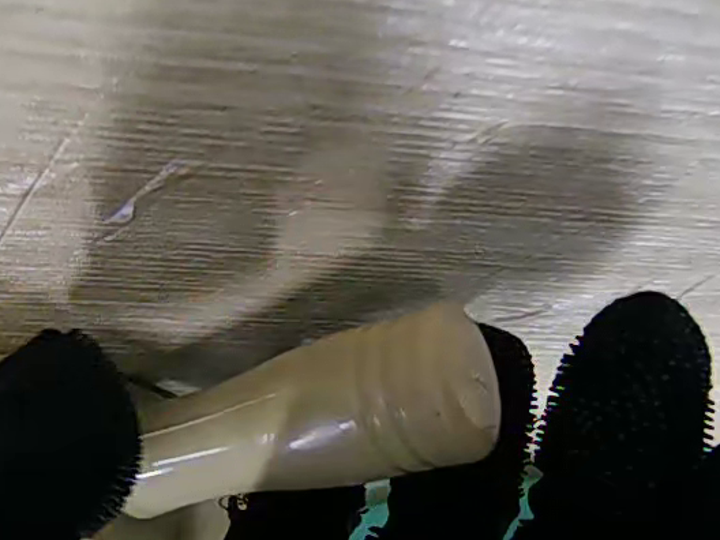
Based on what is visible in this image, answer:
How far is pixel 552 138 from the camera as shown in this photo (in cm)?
9.5

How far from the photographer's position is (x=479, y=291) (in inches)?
4.82

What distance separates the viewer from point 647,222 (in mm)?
112

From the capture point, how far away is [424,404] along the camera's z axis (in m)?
0.087

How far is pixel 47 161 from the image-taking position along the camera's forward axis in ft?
0.290

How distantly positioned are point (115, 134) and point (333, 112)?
0.025 m

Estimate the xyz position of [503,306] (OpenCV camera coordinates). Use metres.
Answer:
(0.024, 0.007, 0.128)

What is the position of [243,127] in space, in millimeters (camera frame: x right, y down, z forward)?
(-13, -16, 88)

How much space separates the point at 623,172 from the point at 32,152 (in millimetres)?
73

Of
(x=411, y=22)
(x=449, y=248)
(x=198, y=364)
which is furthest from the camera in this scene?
(x=198, y=364)

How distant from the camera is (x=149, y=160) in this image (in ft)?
0.296

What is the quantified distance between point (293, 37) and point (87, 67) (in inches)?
0.83

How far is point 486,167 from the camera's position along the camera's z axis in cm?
9.8

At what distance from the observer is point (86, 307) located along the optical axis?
0.374 ft

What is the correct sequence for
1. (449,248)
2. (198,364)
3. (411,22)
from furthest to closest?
(198,364)
(449,248)
(411,22)

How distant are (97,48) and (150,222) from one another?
28mm

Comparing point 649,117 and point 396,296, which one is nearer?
point 649,117

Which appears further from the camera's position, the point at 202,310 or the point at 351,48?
the point at 202,310

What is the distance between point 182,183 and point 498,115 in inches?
1.52

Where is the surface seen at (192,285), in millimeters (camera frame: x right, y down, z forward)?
(-25, 3, 112)

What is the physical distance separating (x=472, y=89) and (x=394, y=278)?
0.122 ft

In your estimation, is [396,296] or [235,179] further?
[396,296]

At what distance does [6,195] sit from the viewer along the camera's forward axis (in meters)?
0.092
